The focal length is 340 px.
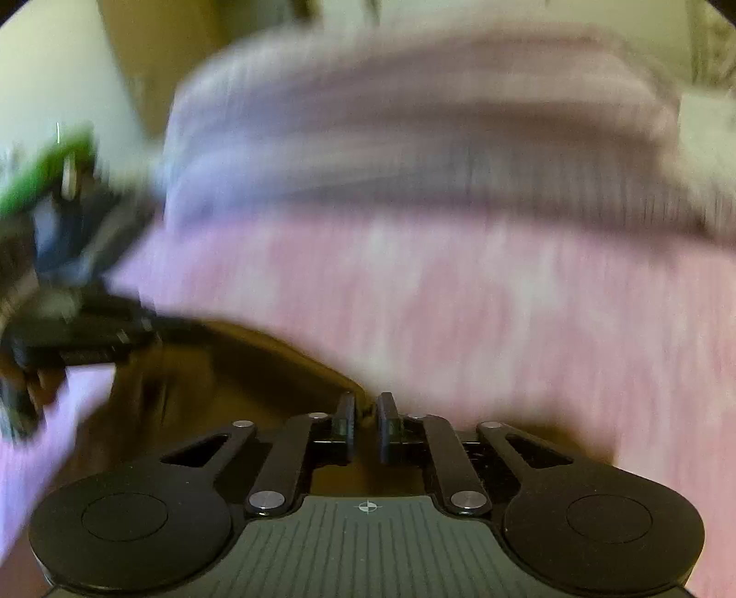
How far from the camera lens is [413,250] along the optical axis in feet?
1.032

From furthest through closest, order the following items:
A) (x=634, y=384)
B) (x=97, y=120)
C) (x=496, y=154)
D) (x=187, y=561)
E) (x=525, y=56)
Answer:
(x=97, y=120) → (x=496, y=154) → (x=525, y=56) → (x=634, y=384) → (x=187, y=561)

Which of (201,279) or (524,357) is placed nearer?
(524,357)

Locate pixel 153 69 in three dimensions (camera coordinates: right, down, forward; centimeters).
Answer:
(-117.0, -140.3, 128.0)

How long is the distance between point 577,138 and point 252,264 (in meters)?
0.373

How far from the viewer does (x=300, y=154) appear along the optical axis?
434mm

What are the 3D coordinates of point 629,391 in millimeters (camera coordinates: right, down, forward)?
(175, 50, 160)

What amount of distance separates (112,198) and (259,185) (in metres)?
0.353

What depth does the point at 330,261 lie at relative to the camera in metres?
0.338

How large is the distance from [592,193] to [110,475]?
369 mm

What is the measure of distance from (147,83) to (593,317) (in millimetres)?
2184

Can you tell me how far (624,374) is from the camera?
0.169 metres

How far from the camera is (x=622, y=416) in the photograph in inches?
5.96

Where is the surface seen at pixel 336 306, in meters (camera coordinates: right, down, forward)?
(-0.017, -0.007, 0.287)

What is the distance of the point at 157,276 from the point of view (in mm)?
440

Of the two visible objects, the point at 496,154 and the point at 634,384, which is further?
the point at 496,154

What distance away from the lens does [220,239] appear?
0.459 meters

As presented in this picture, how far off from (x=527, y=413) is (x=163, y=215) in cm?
68.9

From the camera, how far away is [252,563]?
0.039 metres

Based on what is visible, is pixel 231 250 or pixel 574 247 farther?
pixel 231 250

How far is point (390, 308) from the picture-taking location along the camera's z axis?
269 mm

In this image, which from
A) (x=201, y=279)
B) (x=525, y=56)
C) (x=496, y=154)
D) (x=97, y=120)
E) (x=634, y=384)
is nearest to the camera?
(x=634, y=384)

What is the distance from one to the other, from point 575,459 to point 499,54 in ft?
1.088
